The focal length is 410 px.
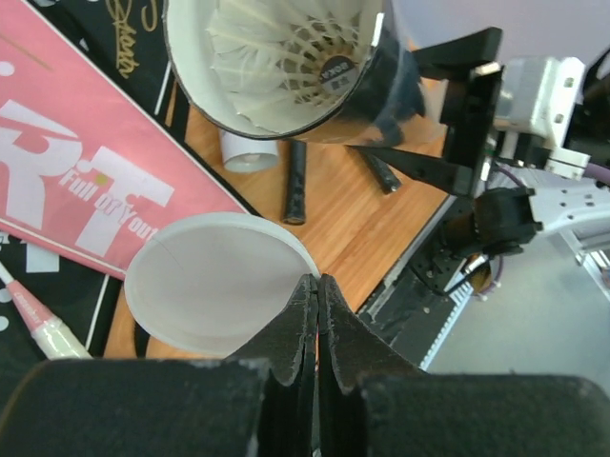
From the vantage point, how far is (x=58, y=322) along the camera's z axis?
362mm

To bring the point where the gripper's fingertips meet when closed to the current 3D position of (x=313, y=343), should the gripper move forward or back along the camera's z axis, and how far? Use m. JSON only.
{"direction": "back", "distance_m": 0.059}

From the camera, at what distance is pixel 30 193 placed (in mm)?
384

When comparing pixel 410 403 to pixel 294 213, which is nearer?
pixel 410 403

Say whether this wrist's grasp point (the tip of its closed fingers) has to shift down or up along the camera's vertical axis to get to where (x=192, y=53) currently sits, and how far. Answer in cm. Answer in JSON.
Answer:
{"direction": "up", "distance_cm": 6.9}

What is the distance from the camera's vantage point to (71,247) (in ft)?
1.281

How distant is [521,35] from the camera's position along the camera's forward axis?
691mm

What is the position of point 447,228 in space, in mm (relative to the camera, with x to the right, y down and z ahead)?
(220, -1, 629)

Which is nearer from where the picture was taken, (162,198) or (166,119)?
(162,198)

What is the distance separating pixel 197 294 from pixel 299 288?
0.038m

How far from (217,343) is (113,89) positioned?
38.9 centimetres

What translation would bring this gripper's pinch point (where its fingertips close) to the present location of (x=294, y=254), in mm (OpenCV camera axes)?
(-8, -10, -15)

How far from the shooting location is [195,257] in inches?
5.20

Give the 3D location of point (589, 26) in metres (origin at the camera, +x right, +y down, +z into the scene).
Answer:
(0.443, -0.316, 0.620)

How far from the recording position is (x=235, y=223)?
12.8cm

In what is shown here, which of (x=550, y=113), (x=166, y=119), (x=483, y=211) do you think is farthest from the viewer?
(x=483, y=211)

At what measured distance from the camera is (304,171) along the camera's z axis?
1.754 feet

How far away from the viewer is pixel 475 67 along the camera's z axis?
283 mm

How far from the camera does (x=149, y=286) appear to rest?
0.445 ft

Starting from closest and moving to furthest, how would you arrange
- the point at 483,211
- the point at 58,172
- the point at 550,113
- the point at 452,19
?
the point at 550,113 < the point at 58,172 < the point at 483,211 < the point at 452,19

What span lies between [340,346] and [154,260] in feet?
0.241

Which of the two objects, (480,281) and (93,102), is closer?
(93,102)

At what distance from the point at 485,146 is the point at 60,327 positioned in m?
0.374

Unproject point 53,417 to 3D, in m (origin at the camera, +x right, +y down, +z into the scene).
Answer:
(-0.019, 0.014, 0.031)

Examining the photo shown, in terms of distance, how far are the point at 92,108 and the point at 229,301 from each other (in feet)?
1.232

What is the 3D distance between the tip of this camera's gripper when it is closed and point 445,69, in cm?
23.1

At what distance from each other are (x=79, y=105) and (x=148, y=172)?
0.093 metres
